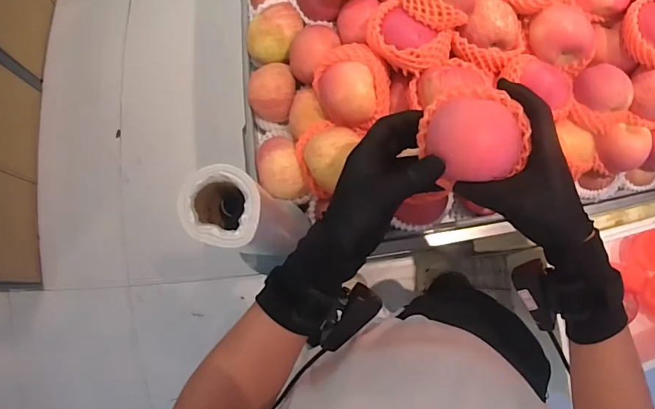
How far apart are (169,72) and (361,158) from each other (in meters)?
1.626

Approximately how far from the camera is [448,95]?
385mm

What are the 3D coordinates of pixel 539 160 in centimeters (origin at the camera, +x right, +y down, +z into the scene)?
(18.1, -3.6, 36.4)

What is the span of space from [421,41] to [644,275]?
828mm

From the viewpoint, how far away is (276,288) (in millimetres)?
411

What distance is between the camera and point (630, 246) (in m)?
0.923

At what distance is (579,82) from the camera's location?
509 mm

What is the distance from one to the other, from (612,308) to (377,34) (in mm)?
386

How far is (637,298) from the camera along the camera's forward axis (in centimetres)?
88.5

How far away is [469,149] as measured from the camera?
0.350 meters

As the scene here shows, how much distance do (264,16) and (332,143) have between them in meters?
0.224

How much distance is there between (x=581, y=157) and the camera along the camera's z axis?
51.6 centimetres

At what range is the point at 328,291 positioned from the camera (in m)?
0.402

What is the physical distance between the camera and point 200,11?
175.7 centimetres

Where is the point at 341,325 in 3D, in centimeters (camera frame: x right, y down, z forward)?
(1.1, 11.8, 44.0)

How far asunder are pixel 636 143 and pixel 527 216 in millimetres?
325

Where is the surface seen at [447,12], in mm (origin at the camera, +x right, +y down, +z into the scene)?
(132, -218, 479)
